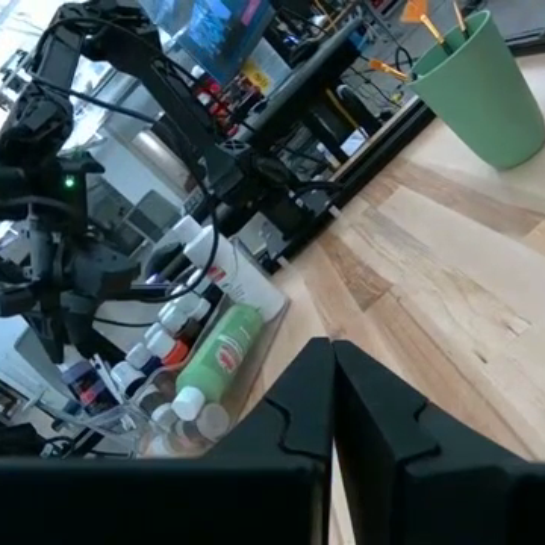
the bottle at (206, 376) est. width	0.048 m
distant one of the bottle at (206, 376), the green cup at (470, 84)	the bottle
